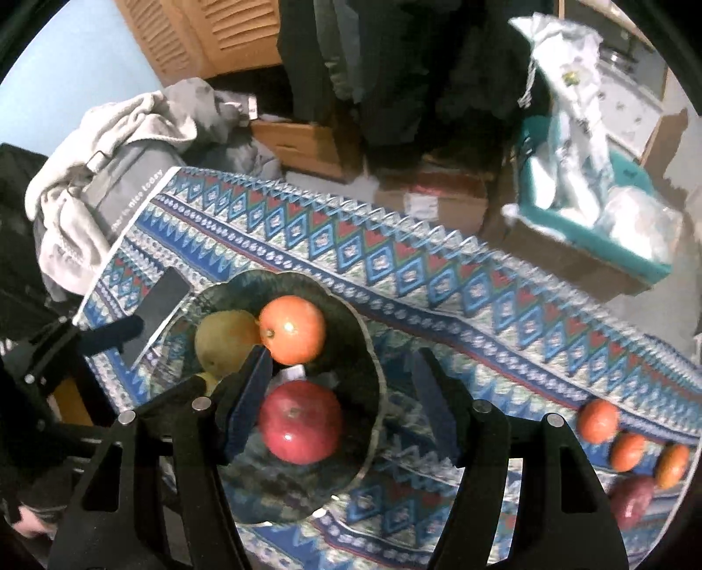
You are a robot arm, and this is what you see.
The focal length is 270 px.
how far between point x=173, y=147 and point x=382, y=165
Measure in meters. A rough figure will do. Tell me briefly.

Straight-line distance, point x=173, y=147 to point x=382, y=165: 0.52m.

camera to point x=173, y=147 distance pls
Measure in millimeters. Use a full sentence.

Looking through the camera, point x=173, y=147 is about 437mm away.

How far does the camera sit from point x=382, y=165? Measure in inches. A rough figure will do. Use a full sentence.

The camera sees point x=382, y=165 at a depth of 27in.

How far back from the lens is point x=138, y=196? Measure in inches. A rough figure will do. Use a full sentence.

The range from the camera to point x=138, y=196 is 16in.

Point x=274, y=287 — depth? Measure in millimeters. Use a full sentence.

Relative to the camera, point x=274, y=287 sits at a depth of 256mm.

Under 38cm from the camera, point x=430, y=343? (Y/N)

Y

